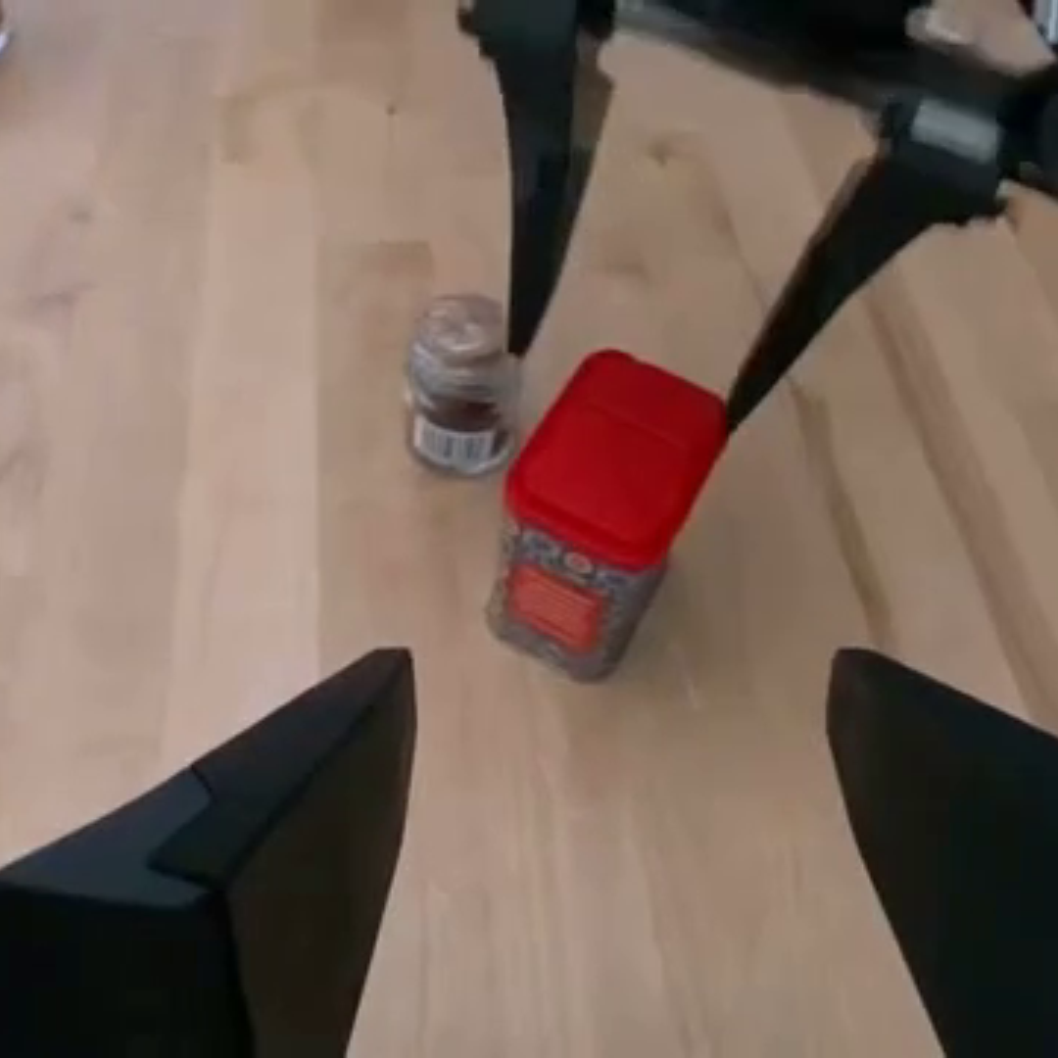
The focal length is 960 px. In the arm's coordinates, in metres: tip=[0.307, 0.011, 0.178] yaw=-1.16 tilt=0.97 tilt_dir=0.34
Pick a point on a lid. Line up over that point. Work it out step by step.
Lid: at (615, 465)
Spot straight below the gripper: (504, 999)
Gap right in the picture ≈ 0.021 m
Gap up in the picture ≈ 0.116 m
Picture right, in the arm's axes = (cos(yaw), sin(yaw)) = (cos(-1.16), sin(-1.16)) = (0.399, -0.917)
Picture up, in the arm's axes = (-sin(yaw), cos(yaw)) = (0.917, 0.399)
Move = gap right · picture right + gap up · picture up = 0.021 · (0.399, -0.917) + 0.116 · (0.917, 0.399) = (0.115, 0.027) m
New position = tip + move = (0.307, 0.011) + (0.115, 0.027) = (0.422, 0.038) m
Distance to move = √(0.115² + 0.027²) = 0.118 m
Lined up to begin with (within 0.02 m)? 0.118 ≥ 0.02, so no
